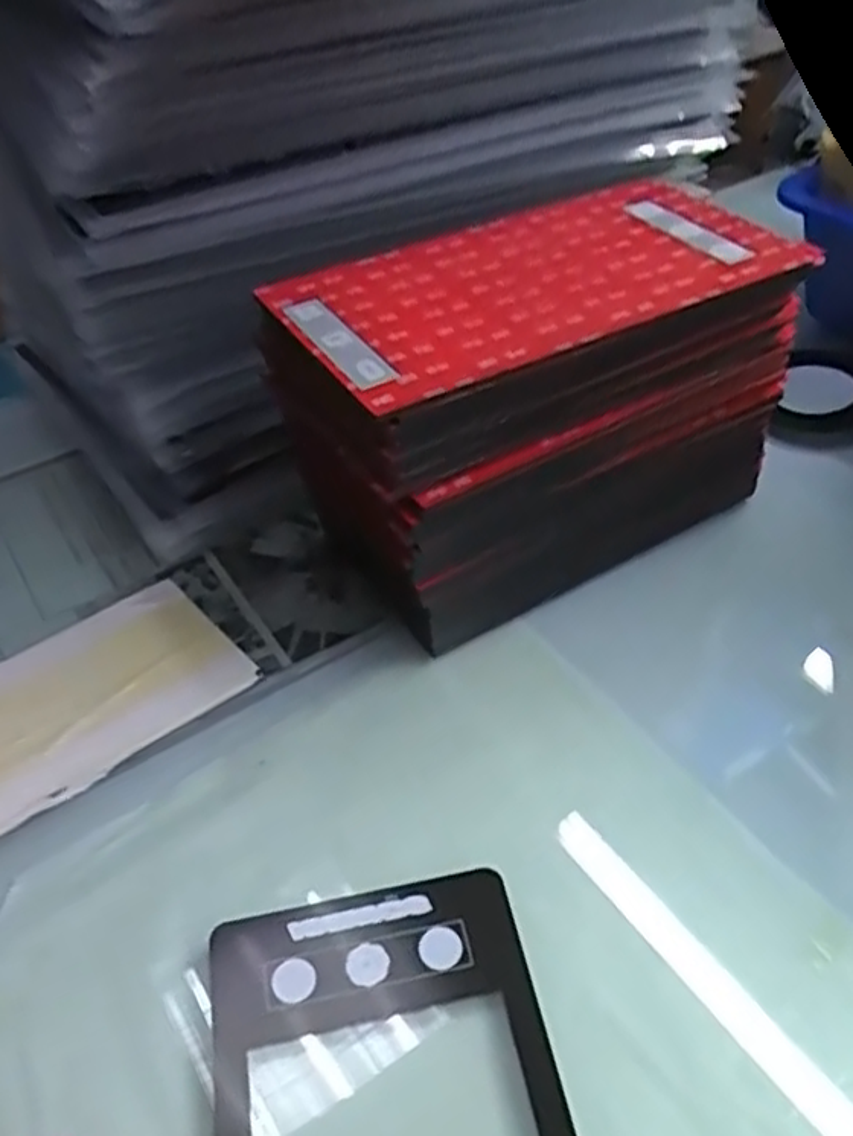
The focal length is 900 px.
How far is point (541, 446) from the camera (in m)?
0.35
